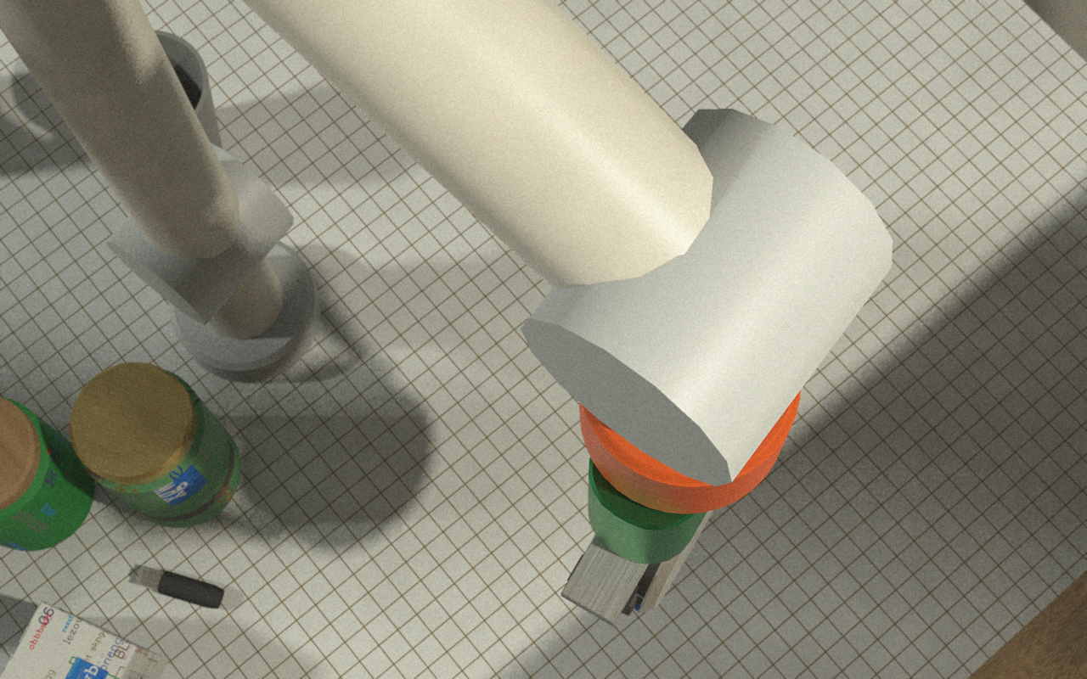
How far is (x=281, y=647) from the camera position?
951 millimetres

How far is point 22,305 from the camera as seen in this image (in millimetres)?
1016

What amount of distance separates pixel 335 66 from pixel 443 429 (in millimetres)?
624

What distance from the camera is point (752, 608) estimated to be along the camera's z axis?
957mm

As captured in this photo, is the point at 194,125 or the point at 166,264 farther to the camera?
the point at 166,264

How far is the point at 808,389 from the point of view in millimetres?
998

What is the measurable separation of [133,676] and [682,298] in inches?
23.79

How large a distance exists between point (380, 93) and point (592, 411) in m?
0.120

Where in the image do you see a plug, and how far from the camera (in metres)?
(181,587), 0.950 metres

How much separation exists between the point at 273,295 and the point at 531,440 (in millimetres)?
186

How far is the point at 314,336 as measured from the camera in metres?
1.003

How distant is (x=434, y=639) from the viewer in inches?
37.46

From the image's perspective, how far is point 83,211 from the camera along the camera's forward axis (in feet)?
3.398

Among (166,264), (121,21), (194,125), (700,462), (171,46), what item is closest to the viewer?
(700,462)

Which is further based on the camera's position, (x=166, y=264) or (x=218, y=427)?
(x=218, y=427)

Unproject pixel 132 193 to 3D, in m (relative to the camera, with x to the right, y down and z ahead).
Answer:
(-0.199, -0.070, 0.748)

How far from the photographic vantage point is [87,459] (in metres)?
0.847

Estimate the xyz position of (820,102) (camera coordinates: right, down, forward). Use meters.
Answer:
(0.189, -0.162, 1.058)
